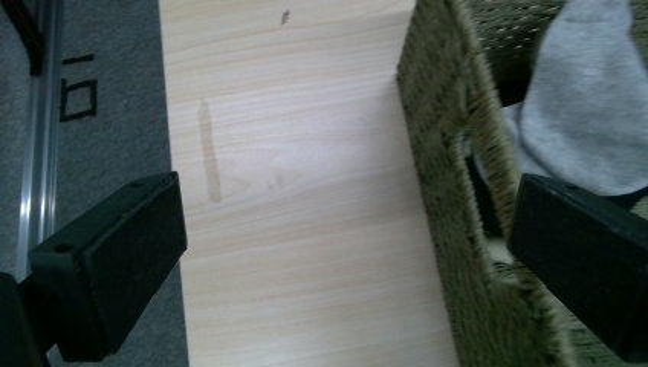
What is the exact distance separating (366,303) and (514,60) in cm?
22.8

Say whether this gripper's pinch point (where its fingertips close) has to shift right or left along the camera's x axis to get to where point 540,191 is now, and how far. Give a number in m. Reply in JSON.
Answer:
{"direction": "right", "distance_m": 0.043}

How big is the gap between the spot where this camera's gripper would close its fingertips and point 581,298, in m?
0.065

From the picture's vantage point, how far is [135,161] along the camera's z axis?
3.081 feet

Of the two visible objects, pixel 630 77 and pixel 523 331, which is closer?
pixel 523 331

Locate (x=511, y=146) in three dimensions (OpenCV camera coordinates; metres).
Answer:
(0.078, -0.016, 0.137)

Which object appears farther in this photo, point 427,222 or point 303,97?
point 303,97

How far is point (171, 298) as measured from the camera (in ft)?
2.809

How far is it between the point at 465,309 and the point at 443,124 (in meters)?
0.113

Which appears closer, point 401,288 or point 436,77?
point 436,77

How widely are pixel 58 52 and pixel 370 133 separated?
121.9 cm

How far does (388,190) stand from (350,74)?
0.104 m

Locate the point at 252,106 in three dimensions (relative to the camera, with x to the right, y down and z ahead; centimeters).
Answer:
(-5.9, -6.4, 27.5)

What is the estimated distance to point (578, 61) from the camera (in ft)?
0.613

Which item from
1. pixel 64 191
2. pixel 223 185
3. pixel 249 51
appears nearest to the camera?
pixel 223 185

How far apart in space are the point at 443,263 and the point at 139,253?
200mm

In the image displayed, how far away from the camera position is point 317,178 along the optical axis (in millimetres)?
259

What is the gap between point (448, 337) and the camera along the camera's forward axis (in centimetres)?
23.0

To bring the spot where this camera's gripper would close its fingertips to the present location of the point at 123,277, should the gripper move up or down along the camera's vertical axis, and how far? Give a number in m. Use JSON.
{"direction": "down", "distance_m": 0.017}

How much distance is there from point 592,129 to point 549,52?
5.1cm

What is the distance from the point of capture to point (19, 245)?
2.853 ft

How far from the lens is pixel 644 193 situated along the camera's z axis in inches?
9.11

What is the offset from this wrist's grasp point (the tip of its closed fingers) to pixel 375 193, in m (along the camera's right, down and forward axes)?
(0.029, 0.005, 0.143)

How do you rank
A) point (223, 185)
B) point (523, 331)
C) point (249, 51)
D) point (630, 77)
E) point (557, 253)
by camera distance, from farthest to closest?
point (249, 51), point (223, 185), point (630, 77), point (523, 331), point (557, 253)

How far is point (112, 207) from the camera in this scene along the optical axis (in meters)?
0.071

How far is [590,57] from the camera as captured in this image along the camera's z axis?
0.185m

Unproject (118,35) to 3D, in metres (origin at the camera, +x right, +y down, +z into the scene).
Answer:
(-0.650, -0.467, 1.039)
